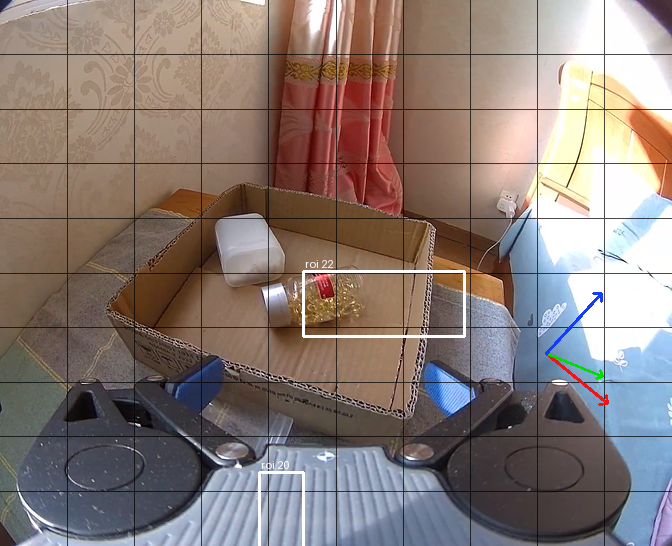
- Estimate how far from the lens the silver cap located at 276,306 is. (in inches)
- Approximately 10.3 inches.
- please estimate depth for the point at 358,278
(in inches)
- Approximately 11.3 inches.
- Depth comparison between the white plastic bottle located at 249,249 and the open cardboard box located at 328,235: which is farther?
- The open cardboard box.
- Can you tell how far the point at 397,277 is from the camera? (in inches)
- Approximately 14.5 inches.
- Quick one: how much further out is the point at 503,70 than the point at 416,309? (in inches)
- Approximately 22.5 inches.
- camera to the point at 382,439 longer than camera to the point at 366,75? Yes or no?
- No.
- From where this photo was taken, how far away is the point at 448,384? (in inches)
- Approximately 4.2 inches.
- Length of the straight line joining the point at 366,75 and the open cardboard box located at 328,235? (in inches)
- Approximately 26.4 inches.
